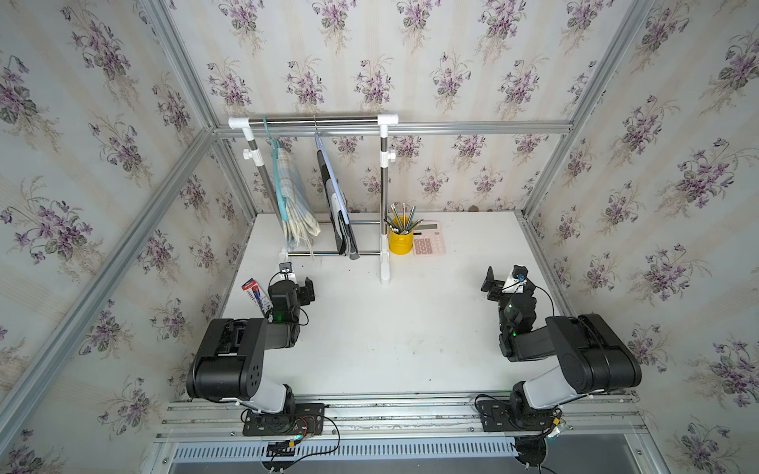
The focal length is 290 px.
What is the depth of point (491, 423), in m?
0.737
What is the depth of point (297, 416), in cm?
73.9
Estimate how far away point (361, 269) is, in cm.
104.2
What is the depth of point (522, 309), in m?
0.689
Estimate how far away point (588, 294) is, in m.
0.948
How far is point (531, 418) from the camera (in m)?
0.687
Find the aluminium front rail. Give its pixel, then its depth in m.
(414, 418), 0.761 m
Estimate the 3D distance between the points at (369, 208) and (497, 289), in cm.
65.3
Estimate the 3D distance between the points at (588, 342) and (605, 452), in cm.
42.3
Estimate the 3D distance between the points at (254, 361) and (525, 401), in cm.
58.7
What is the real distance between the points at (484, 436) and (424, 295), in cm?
40.0
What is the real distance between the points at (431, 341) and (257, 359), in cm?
54.4
